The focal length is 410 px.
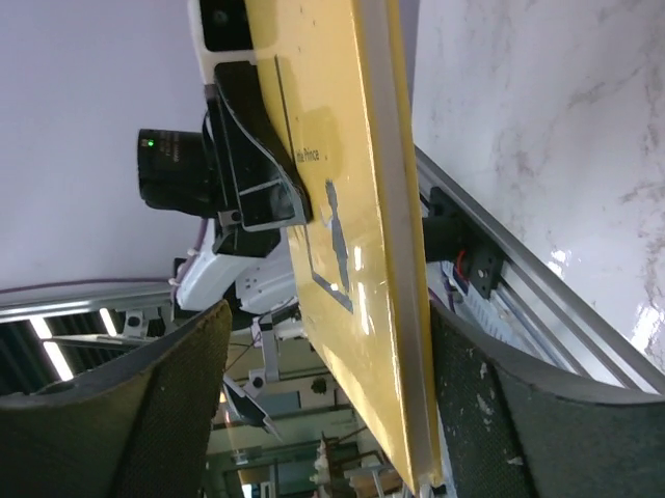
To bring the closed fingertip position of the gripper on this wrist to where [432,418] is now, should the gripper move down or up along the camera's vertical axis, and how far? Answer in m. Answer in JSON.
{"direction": "down", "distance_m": 0.034}

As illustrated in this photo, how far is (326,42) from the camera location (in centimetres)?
11.9

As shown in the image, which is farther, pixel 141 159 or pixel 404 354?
pixel 141 159

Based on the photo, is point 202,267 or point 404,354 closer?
point 404,354

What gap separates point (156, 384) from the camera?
8.4 centimetres

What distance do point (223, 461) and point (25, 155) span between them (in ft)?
16.161

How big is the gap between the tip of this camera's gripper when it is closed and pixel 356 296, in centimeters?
1.2

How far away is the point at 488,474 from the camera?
3.44 inches

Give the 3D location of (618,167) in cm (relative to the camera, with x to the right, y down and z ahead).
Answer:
(20.8, -6.0, 29.0)

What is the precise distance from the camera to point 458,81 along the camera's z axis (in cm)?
51.4

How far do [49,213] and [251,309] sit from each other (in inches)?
18.78

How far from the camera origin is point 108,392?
6.9 centimetres

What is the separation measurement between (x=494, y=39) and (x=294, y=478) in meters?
5.400

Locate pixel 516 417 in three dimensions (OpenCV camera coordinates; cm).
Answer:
(3.4, 3.1, 7.4)

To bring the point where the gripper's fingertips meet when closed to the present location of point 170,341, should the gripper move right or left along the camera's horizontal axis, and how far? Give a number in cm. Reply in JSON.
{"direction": "left", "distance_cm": 3.9}

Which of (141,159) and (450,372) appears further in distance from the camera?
(141,159)

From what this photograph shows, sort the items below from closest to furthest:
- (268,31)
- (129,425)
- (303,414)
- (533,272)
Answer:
(129,425) < (268,31) < (533,272) < (303,414)

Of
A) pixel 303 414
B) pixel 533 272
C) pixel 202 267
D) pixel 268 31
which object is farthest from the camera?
pixel 303 414

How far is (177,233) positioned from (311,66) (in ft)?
2.456

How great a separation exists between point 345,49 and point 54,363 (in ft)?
11.889

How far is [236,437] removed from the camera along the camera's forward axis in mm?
4695

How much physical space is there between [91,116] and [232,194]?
57.8 centimetres

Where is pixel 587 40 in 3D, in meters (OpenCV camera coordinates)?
(0.194, -0.158, 0.304)

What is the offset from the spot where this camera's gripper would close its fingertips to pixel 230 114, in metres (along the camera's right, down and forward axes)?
(-0.057, -0.100, 0.089)

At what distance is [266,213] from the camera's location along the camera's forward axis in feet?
0.812

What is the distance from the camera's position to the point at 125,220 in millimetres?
788

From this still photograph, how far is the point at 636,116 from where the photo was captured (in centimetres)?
27.1
